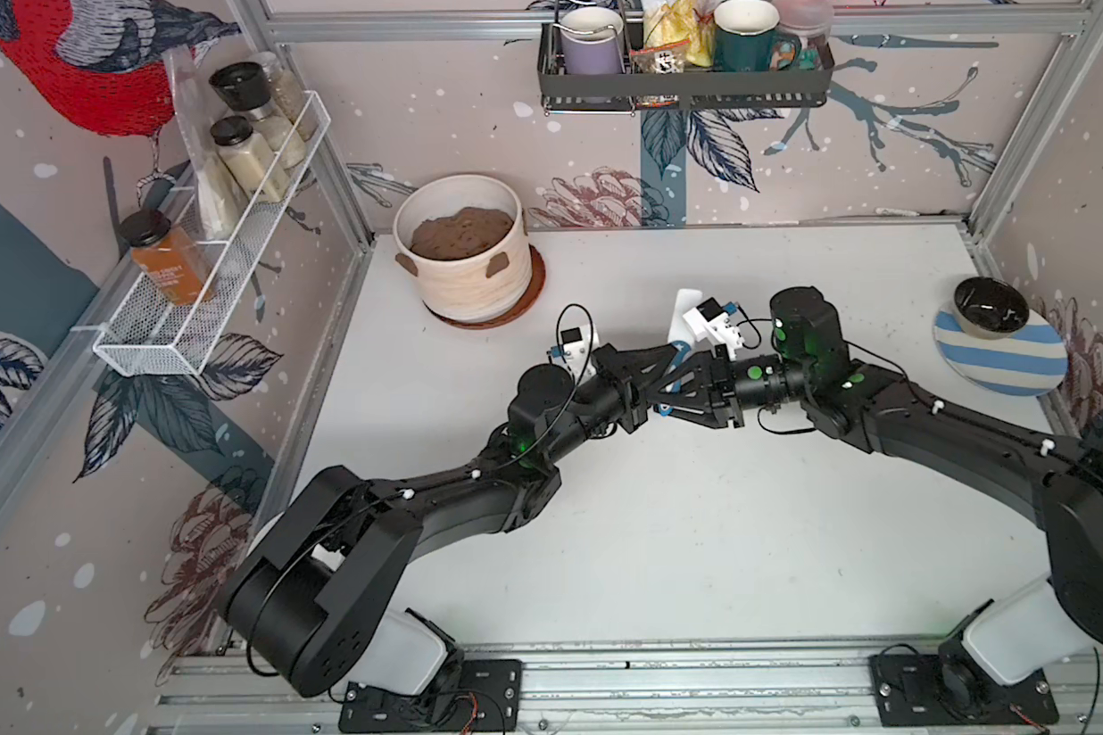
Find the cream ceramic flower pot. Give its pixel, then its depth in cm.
(463, 241), 106.8 cm
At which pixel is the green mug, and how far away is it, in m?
(746, 28), 0.810 m
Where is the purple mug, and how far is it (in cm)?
(592, 38), 81.8 cm
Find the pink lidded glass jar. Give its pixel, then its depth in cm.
(805, 14), 86.2 cm
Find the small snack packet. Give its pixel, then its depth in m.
(659, 60), 0.860 m
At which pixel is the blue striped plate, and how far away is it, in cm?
(1033, 359), 103.7 cm
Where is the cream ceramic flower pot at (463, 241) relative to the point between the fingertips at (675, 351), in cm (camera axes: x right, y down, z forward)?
-33.4, -15.4, 26.1
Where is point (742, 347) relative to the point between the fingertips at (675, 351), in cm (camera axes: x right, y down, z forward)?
7.7, -1.0, -4.4
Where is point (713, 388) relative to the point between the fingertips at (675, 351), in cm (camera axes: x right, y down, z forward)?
3.6, 2.9, -10.1
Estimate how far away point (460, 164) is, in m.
1.177
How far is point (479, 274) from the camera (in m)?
0.984
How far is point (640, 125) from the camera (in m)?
1.138
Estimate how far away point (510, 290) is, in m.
1.055
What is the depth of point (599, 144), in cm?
117.2
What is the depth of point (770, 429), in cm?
71.8
